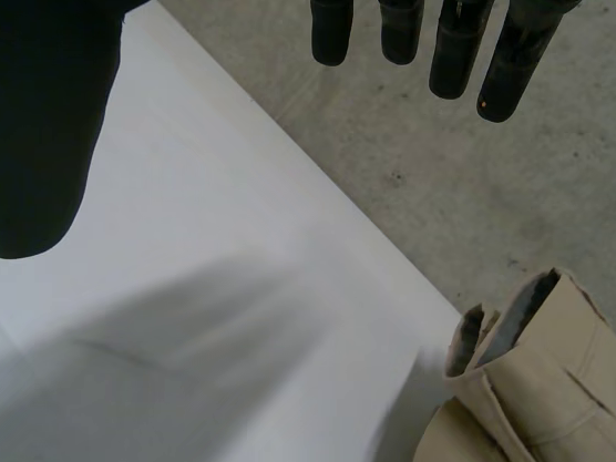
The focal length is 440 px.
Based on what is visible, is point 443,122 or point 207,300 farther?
point 443,122

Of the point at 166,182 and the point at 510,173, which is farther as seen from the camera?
the point at 510,173

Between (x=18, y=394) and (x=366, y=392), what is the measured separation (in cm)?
22.7

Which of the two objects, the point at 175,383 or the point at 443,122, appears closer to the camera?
the point at 175,383

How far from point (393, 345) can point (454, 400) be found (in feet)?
0.589

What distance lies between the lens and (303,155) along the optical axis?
67.4 centimetres

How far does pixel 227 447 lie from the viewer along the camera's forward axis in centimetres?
21.4

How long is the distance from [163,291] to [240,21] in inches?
23.38

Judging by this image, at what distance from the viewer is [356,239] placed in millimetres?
559

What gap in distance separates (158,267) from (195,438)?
0.348ft

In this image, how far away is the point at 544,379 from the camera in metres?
0.188

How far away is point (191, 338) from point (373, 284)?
278 mm

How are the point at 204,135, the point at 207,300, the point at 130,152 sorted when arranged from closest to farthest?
the point at 207,300 < the point at 130,152 < the point at 204,135

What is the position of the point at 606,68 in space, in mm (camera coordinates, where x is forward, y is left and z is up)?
(531, -375, 204)

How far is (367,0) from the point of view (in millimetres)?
630

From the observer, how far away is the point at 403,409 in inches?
13.53

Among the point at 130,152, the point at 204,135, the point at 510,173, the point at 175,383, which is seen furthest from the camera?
the point at 510,173

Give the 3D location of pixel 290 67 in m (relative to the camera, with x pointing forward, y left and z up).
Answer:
(0.692, 0.027, 0.263)

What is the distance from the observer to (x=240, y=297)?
0.305m

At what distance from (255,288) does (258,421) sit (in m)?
0.106

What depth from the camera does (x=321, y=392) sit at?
0.956ft

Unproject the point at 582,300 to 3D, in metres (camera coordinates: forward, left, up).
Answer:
(0.299, -0.190, -0.048)

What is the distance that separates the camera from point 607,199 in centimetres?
55.4
